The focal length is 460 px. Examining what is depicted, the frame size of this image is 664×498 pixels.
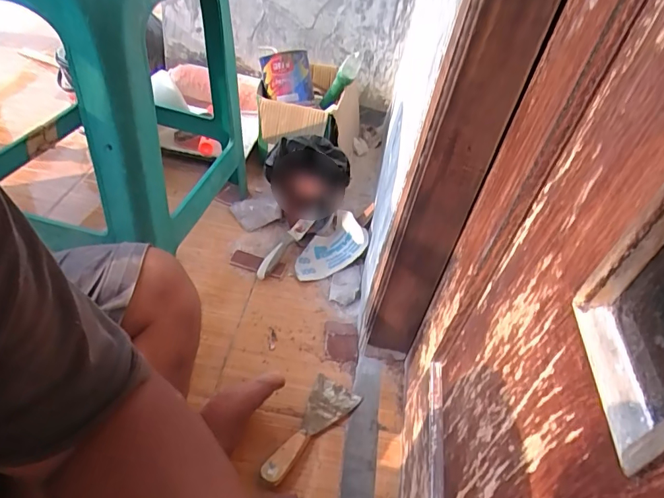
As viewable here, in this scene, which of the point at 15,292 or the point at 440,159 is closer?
the point at 15,292

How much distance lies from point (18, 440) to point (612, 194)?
13.59 inches

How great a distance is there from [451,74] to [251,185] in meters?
0.612

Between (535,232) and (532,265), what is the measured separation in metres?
0.025

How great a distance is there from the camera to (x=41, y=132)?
0.774m

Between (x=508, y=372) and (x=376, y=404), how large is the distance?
0.327 meters

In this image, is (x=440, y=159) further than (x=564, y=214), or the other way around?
(x=440, y=159)

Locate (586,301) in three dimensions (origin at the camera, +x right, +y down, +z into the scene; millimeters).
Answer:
(139, 29, 250)

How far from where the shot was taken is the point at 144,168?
1.837 feet

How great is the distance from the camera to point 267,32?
105.7cm

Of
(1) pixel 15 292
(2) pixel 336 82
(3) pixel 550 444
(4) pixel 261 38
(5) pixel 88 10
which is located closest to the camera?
(1) pixel 15 292

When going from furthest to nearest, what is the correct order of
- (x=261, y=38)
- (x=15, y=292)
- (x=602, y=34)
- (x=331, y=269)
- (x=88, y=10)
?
(x=261, y=38)
(x=331, y=269)
(x=88, y=10)
(x=602, y=34)
(x=15, y=292)

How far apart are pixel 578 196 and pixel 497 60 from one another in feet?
0.564

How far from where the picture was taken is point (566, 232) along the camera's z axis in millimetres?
298

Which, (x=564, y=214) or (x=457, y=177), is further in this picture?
(x=457, y=177)

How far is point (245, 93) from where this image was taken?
1.094m

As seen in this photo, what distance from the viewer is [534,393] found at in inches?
11.43

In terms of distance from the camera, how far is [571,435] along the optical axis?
0.242 m

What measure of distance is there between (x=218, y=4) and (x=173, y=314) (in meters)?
0.470

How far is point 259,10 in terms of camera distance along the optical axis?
1.051 m

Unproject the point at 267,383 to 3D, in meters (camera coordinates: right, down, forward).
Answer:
(-0.076, 0.159, 0.545)

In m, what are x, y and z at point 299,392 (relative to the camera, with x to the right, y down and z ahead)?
(-0.046, 0.201, 0.644)

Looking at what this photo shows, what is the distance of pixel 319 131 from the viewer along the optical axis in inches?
34.70
